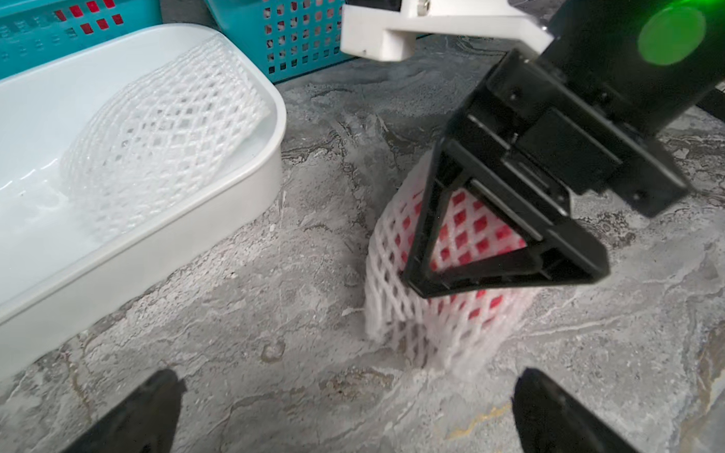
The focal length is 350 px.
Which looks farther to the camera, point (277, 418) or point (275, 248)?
point (275, 248)

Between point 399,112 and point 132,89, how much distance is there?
0.665 ft

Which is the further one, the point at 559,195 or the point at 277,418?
the point at 277,418

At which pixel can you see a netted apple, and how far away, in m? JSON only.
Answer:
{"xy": [442, 327], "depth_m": 0.171}

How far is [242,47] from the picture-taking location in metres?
0.26

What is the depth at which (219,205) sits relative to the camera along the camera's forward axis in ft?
0.64

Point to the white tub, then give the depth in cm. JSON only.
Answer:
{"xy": [205, 203], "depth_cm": 18.5}

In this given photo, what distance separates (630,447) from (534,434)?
0.02 metres

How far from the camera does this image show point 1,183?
24.1 centimetres

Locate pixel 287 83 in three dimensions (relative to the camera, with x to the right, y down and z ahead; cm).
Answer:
(-7.2, -12.8, 31.8)

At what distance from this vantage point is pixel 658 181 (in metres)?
0.10

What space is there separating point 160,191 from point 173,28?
0.13 meters

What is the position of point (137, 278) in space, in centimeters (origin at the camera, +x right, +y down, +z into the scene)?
(-12.7, 2.7, 19.5)

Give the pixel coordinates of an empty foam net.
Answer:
[161, 139]

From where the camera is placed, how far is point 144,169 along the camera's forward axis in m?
0.20

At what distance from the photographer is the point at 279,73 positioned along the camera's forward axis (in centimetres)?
30.3

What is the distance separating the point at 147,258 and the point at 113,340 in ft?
0.19

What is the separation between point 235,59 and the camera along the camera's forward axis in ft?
0.77

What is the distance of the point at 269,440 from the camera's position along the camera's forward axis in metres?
0.19

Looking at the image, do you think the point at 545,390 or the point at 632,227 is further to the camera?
the point at 632,227
